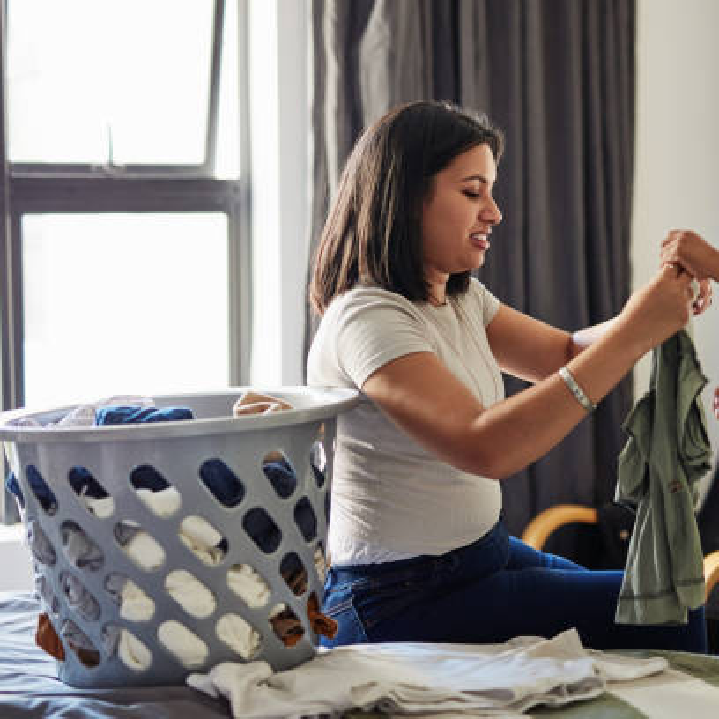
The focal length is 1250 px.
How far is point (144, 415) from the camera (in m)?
1.356
